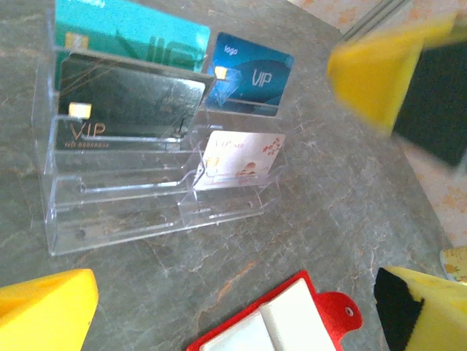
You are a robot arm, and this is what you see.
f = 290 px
Q1. Pulled directly away from the camera, would the teal card @ 132,33 lead the way ahead of the pale credit card @ 237,156?
(A) no (B) yes
A1. A

Q2. Taking image rows numbered from the bottom, is the row of the bright blue credit card @ 248,77 minus the row of the pale credit card @ 237,156 positive or negative?
(A) positive (B) negative
A2. A

Q3. Moving at the same steady speed straight from the camera, which could the gripper reach last, the black card @ 125,102 or the pale credit card @ 237,156?
(A) the black card (B) the pale credit card
A3. B

Q4. A stop to keep the teal card @ 132,33 from being shoved away by the gripper should go on which side of the teal card @ 132,33, right or left, in the camera's view?
(A) left (B) right
A4. A

Q5. If a card slides sideways across the lens and the teal card @ 132,33 is still visible after the bright blue credit card @ 248,77 is hidden, which side did the card come from, left or right?
(A) right (B) left
A5. A

Q6. If the pale credit card @ 237,156 tows the black card @ 125,102 behind it, which way is the pair heading in the image, right or left?
(A) left (B) right
A6. B

